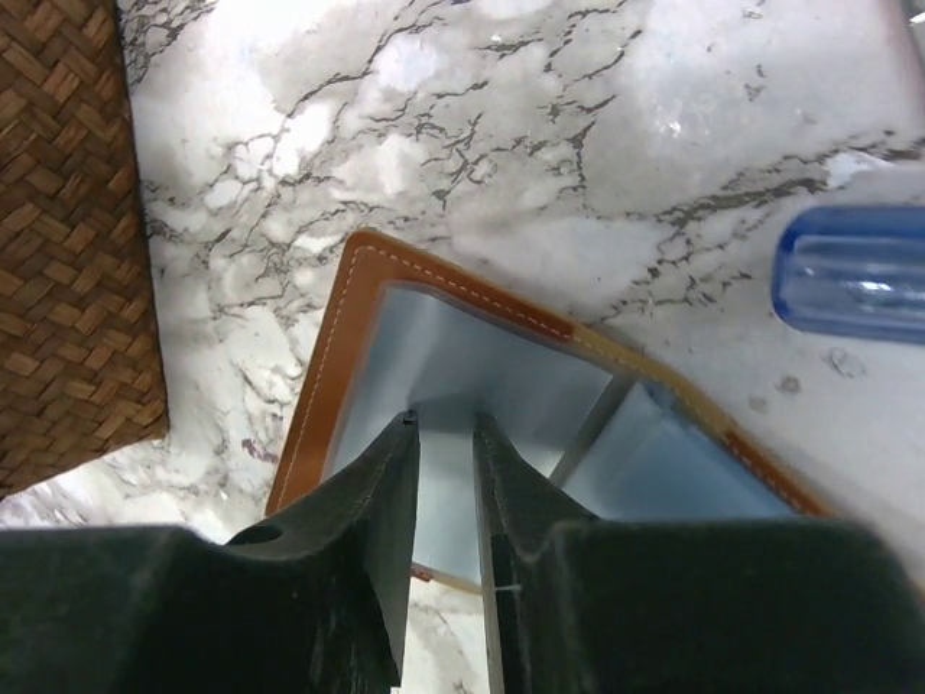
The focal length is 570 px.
Do you need to move left to be aligned with the blue-handled screwdriver at x=853, y=273?
Answer:
no
